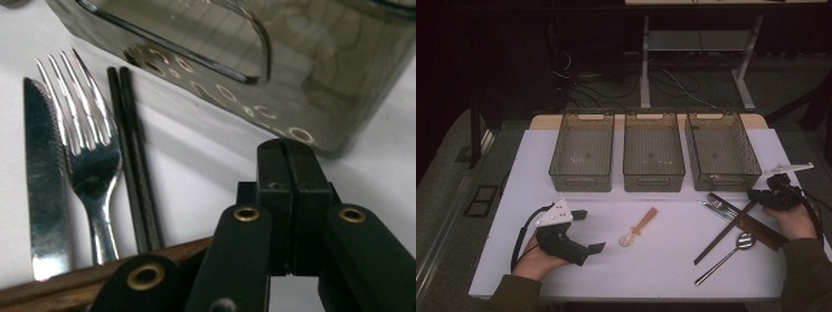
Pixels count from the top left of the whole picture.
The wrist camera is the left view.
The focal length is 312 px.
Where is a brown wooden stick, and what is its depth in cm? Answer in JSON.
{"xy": [53, 289], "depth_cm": 8.4}
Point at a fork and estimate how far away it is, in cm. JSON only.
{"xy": [90, 146], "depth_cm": 13.0}
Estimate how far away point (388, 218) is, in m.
0.116
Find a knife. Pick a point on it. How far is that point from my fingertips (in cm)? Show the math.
Where the fingertips would meet: at (274, 158), depth ≈ 11.2 cm
Knife: at (43, 183), depth ≈ 12.4 cm
Ahead = object depth - fingertip depth = 12.4 - 11.2 = 1.2 cm
Right of the fingertips ≈ -9.1 cm
Down from the fingertips ≈ 1.1 cm
Distance = √(ahead² + right² + down²) = √(1.2² + (-9.1)² + 1.1²) = 9.2 cm
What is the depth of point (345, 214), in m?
0.070
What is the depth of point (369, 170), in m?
0.123
